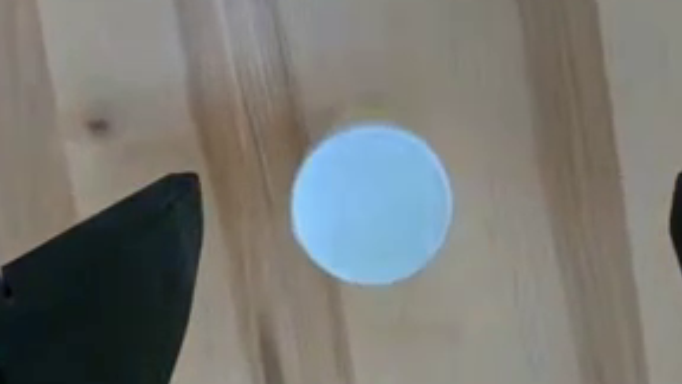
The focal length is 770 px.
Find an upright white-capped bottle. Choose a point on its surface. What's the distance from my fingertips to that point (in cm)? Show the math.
Where the fingertips would meet: pixel (459, 211), depth: about 10.9 cm
Upright white-capped bottle: pixel (370, 205), depth: about 12.4 cm
Ahead = object depth - fingertip depth = 12.4 - 10.9 = 1.5 cm
Right of the fingertips: about -1.3 cm
Down from the fingertips: about 0.1 cm
Total distance = sqrt(ahead^2 + right^2 + down^2) = sqrt(1.5^2 + (-1.3)^2 + 0.1^2) = 2.0 cm
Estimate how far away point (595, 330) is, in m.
0.187
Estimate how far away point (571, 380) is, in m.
0.187
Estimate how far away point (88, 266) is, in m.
0.075
